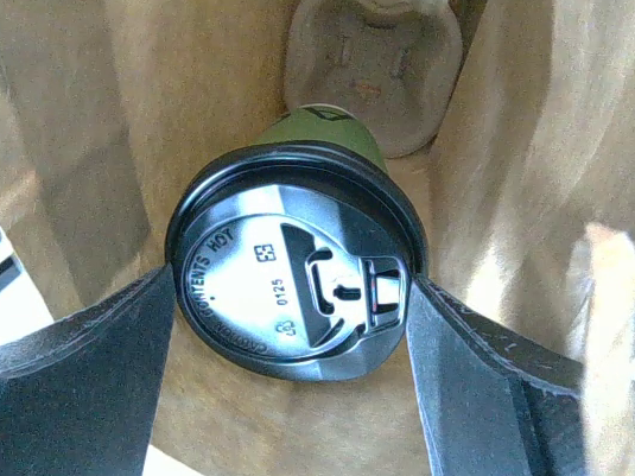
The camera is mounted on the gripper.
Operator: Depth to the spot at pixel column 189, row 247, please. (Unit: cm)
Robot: 14.2 cm
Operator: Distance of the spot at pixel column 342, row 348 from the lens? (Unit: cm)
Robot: 15.3 cm
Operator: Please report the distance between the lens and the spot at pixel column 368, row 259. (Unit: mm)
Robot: 137 mm
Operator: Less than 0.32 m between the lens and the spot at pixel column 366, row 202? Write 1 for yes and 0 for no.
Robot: 1
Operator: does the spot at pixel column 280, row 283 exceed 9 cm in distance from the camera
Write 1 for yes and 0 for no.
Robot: 1
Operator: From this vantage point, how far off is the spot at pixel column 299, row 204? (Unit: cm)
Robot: 13.3 cm
